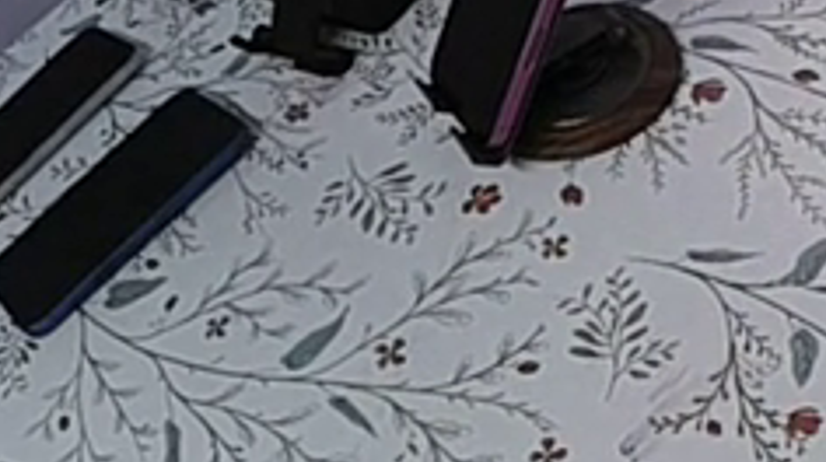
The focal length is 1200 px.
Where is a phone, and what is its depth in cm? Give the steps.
Position in the image: (190, 141)
Opposite edges: (7, 309), (226, 108)
Size in the image = √((226 − 7)² + (309 − 108)²) = 297 px
Actual size ≈ 14.7 cm
Distance from the camera = focal length × actual size / size in the image = 1200 × 14.7 / 297 = 59.4 cm
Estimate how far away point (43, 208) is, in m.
0.617
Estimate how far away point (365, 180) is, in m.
0.528
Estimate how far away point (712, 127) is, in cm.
46.5
